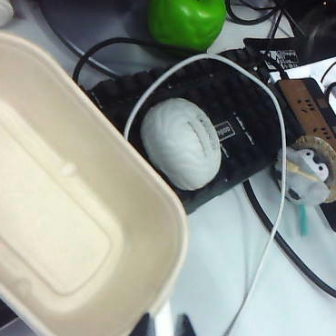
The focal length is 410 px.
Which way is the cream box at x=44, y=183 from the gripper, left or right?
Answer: left
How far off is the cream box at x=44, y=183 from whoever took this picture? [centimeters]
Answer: approximately 26.7cm
